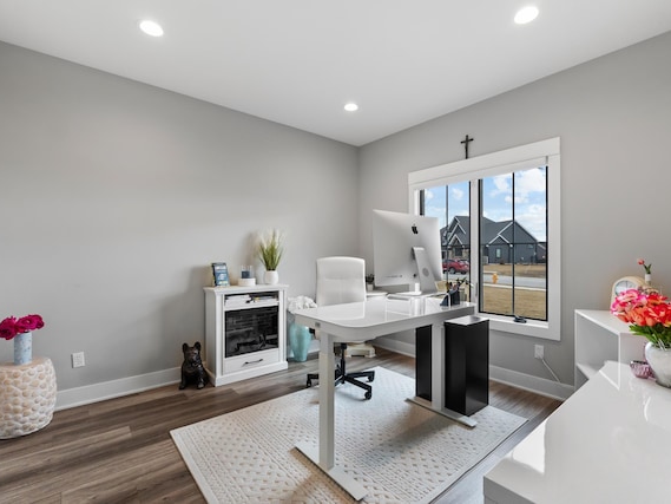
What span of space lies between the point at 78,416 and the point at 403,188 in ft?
12.2

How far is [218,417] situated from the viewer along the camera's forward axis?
8.07 feet

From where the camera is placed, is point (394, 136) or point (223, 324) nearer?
point (223, 324)

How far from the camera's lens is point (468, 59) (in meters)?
2.58

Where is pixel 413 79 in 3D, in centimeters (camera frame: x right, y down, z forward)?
(69, -151, 290)

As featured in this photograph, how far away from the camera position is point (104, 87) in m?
2.84

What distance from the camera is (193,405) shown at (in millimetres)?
2665

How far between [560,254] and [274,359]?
9.22ft

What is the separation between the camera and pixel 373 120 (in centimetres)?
379

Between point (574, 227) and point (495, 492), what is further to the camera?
point (574, 227)

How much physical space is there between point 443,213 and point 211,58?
8.89ft

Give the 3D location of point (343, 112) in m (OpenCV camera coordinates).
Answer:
(0.09, -1.51, 3.59)

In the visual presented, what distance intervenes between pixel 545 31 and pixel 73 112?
3578mm

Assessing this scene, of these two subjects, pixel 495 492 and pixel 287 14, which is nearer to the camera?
pixel 495 492

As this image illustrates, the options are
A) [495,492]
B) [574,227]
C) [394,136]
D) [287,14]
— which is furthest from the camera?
[394,136]

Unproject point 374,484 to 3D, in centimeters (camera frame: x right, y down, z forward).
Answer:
(20, 121, 172)

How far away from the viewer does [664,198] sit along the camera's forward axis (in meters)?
2.22

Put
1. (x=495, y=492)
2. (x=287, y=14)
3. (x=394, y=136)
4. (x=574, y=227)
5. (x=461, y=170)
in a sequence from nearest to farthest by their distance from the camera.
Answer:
(x=495, y=492), (x=287, y=14), (x=574, y=227), (x=461, y=170), (x=394, y=136)

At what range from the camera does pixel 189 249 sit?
326 centimetres

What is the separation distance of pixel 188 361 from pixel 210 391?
0.34m

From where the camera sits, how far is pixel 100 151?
9.29 ft

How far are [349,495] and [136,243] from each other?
8.54 feet

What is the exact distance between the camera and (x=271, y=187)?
12.6 ft
